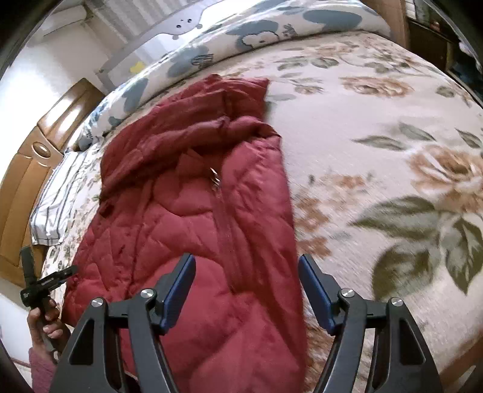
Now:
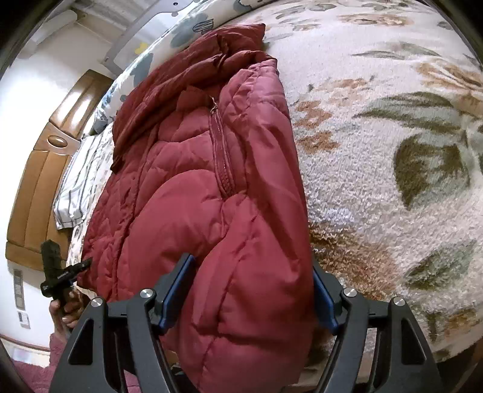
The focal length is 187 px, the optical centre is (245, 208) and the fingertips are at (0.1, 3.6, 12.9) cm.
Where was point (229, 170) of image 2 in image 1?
[239, 270]
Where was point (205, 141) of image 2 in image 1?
[210, 228]
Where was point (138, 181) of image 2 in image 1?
[135, 245]
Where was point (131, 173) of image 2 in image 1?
[123, 227]
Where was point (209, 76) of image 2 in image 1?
[212, 142]
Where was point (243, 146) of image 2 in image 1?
[253, 252]
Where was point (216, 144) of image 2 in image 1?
[221, 233]
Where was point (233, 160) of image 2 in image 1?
[243, 263]
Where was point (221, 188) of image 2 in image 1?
[230, 285]
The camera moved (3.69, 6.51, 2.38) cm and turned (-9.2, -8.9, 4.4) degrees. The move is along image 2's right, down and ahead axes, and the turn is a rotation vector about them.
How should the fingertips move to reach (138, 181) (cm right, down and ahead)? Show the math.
Match in image 1: (135, 245)
Lens distortion: too large to triangulate
Depth ≈ 24.2 cm
Right of the camera ≈ -15.9 cm
Down from the camera ≈ -3.9 cm
From the fingertips = (right, down, depth) - fingertips = (-15.9, -3.9, 24.2) - (0.1, 3.6, 12.9) = (-16.0, -7.5, 11.3) cm
Between the fingers? no
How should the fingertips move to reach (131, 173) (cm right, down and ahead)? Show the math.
Match in image 1: (123, 227)
Lens distortion: too large to triangulate
Depth ≈ 27.9 cm
Right of the camera ≈ -20.0 cm
Down from the camera ≈ -6.1 cm
From the fingertips = (right, down, depth) - fingertips = (-20.0, -6.1, 27.9) - (0.1, 3.6, 12.9) = (-20.1, -9.7, 15.0) cm
Between the fingers? no
